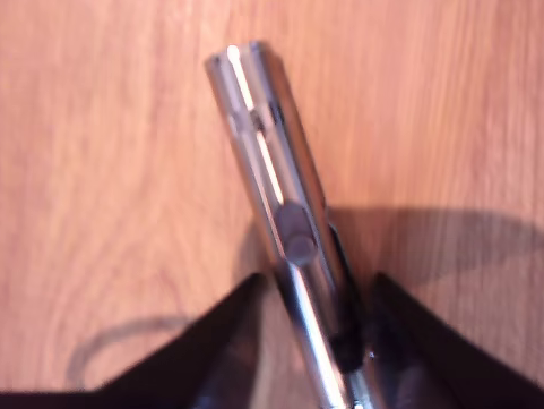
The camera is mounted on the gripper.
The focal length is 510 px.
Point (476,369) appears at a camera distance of 84mm.
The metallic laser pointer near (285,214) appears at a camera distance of 121mm.
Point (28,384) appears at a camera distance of 150mm.
